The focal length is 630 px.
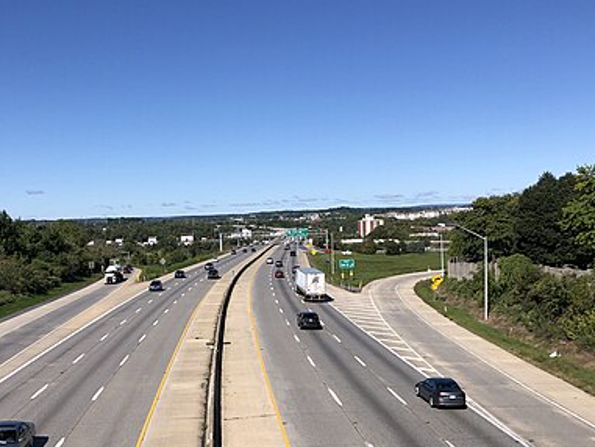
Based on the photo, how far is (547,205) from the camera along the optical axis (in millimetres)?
71061

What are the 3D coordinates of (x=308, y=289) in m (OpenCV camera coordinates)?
(1.21, 7.84, 73.22)

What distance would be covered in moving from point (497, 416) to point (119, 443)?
16.8 metres

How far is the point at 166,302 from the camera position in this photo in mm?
72486

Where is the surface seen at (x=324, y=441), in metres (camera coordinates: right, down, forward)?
(1.04, 8.58, 24.25)

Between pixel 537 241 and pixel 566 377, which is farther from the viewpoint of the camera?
pixel 537 241

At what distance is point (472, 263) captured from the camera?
75.7 m

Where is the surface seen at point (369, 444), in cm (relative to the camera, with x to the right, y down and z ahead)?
(278, 860, 2409)

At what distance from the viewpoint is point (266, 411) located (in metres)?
28.2

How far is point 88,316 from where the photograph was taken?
6231cm

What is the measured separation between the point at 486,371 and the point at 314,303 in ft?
115

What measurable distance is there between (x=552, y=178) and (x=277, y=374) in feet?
178

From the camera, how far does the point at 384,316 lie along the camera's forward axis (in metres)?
61.9

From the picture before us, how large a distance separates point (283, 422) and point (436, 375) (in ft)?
45.0

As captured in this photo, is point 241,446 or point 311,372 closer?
point 241,446

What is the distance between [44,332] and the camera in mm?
52508

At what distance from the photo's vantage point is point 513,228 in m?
75.1

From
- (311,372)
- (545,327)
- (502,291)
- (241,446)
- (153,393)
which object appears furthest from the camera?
(502,291)

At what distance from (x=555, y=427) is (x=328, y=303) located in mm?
45511

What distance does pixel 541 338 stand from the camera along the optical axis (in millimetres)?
48099

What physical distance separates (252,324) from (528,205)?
36.4m

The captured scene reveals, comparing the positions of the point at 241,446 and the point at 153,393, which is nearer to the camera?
the point at 241,446

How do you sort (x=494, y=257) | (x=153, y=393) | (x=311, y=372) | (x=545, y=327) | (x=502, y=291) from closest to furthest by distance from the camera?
(x=153, y=393)
(x=311, y=372)
(x=545, y=327)
(x=502, y=291)
(x=494, y=257)
